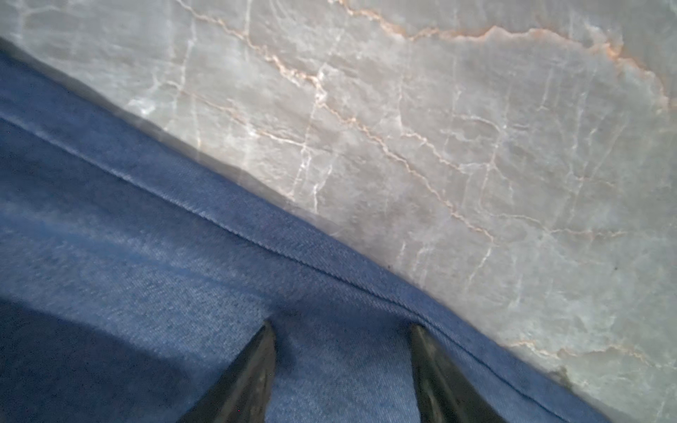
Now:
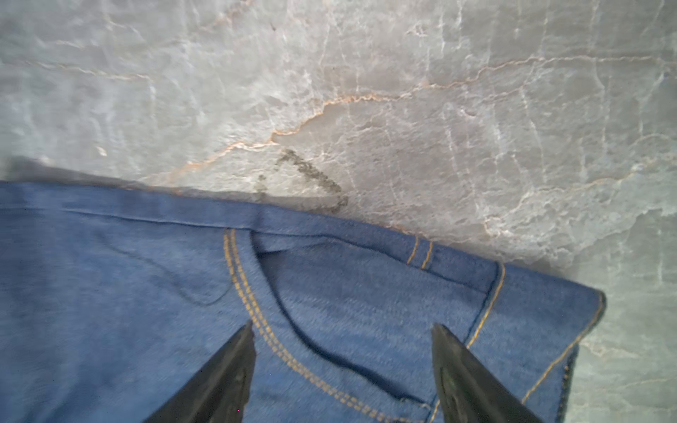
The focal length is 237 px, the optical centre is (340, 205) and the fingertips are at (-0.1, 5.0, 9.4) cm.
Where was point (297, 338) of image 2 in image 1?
out of view
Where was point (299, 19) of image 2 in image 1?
[635, 273]
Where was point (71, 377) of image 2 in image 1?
out of view
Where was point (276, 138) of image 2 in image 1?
[561, 354]
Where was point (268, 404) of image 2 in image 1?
out of view
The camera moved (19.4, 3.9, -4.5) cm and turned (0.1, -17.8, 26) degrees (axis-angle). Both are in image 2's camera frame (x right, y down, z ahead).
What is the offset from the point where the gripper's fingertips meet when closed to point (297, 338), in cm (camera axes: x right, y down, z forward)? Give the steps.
In image 1: out of view, so can't triangulate
Depth: about 12.8 cm
Right of the camera: about -2.3 cm
Down from the camera: about 6.7 cm
From the fingertips = (right, down, depth) - fingertips = (-2.3, 6.7, 12.8) - (-0.1, 5.0, 9.4) = (-2.2, 1.7, 3.4) cm
Between the fingers? no
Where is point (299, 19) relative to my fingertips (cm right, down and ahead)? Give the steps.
In image 1: (635, 273)
Lens distortion: small
Corrected for the turn = (635, 273) rotated by (-0.1, 17.8, -26) degrees = (960, 60)
Parallax in x = 960 - 299 = 661 px
Pixels from centre = 960 - 340 = 620 px
Depth = (focal length * move right - pixels from centre * move ahead) / parallax = (237 * 19.4 - 620 * (-4.5)) / 661 = (4597.8 - (-2790)) / 661 = 7387.8 / 661 = 11.2 cm
Right of the camera: about -1.9 cm
Down from the camera: about -8.2 cm
From the fingertips = (right, down, depth) - fingertips = (-1.9, -8.2, 11.2) - (-0.1, 5.0, 9.4) = (-1.8, -13.2, 1.8) cm
Between the fingers? no
